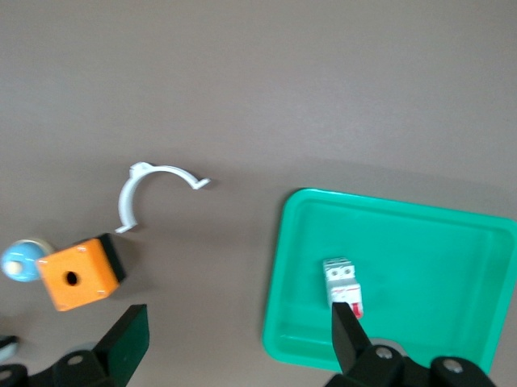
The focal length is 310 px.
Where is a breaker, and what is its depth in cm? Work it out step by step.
Location: (343, 285)
Endpoints: (327, 291), (360, 286)
Apparent span = sqrt((360 - 327)^2 + (291 - 286)^2) = 33 px
Actual span ≈ 4.2 cm
Distance = focal length * actual span / apparent span = 310 * 4.2 / 33 = 39.5 cm
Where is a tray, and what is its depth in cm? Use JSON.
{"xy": [437, 258], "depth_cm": 45.2}
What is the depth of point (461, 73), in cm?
41.2
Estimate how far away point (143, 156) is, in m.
0.448
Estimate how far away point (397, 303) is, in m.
0.465
